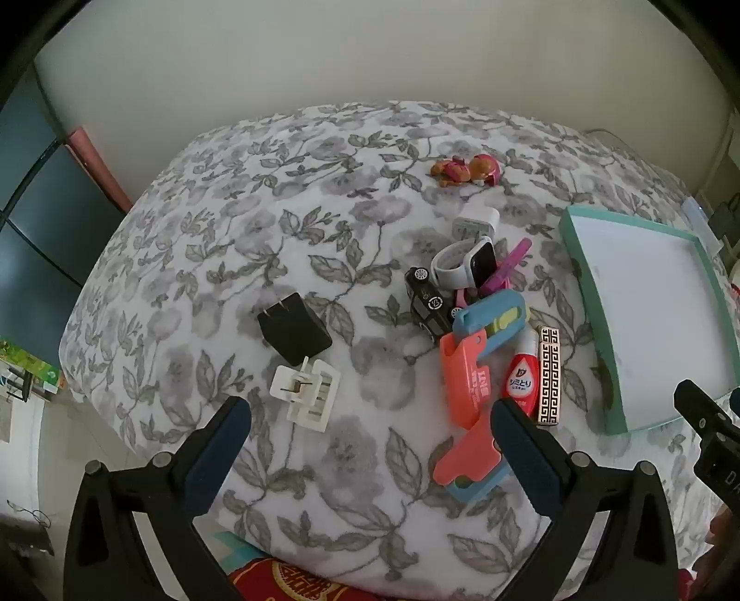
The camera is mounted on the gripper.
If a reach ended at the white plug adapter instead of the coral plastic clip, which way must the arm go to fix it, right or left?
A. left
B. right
B. right
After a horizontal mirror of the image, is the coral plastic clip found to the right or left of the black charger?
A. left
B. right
A. left
